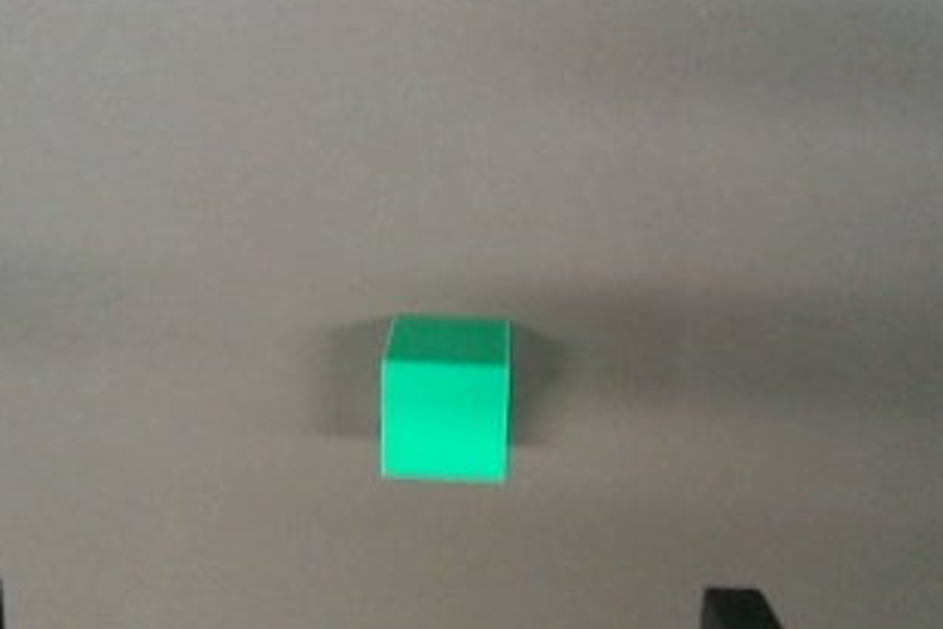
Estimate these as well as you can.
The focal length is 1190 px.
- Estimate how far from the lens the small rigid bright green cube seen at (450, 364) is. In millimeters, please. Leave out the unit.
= 314
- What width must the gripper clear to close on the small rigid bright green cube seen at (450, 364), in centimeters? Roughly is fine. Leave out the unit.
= 3
